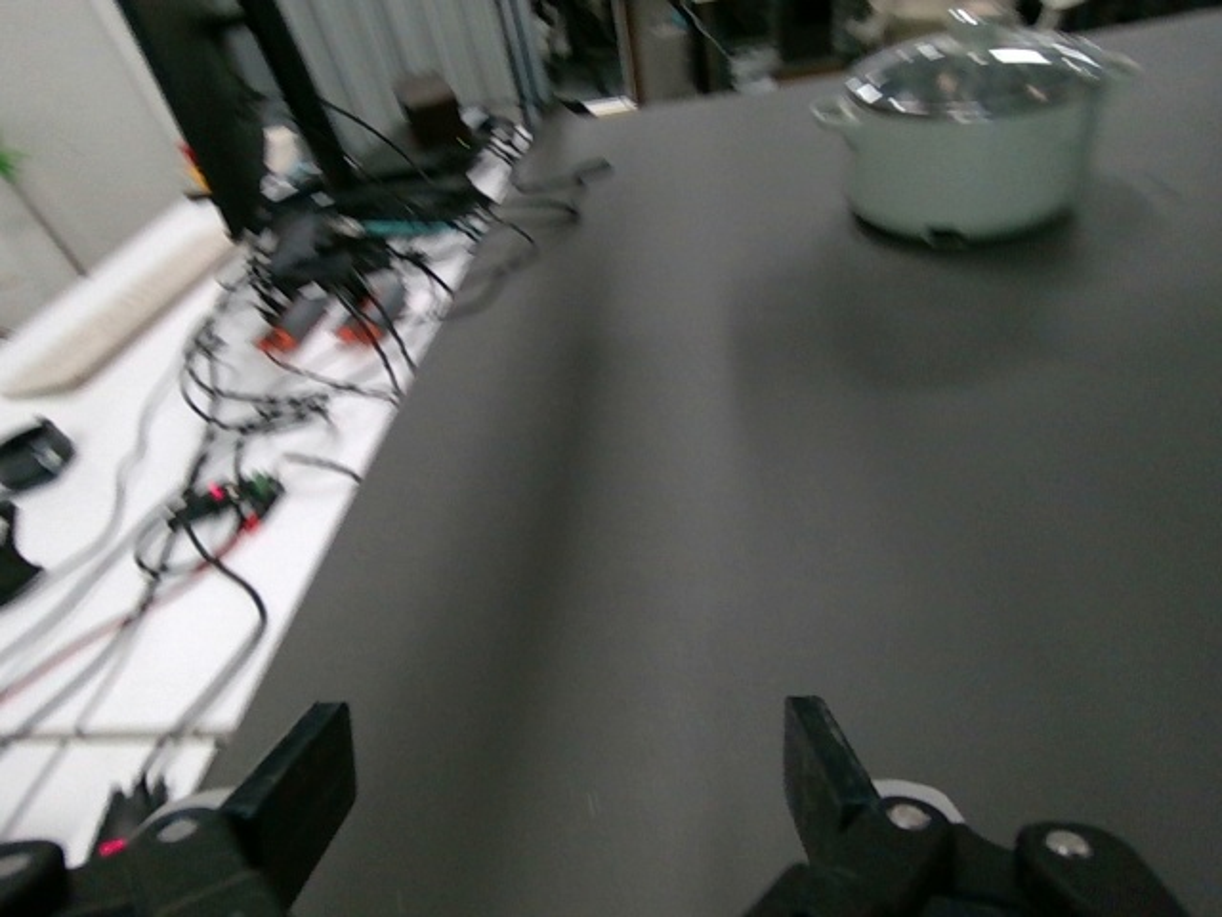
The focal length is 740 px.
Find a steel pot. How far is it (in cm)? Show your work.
Position in the image: (965, 123)
Opposite edges: (837, 96), (1090, 162)
Apparent size = √((1090 - 837)² + (162 - 96)²) = 261 px
True size ≈ 25.6 cm
Distance from the camera = focal length · true size / apparent size = 740 · 25.6 / 261 = 72.6 cm
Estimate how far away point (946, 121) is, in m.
0.676
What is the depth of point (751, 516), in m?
0.539
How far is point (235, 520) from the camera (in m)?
0.656
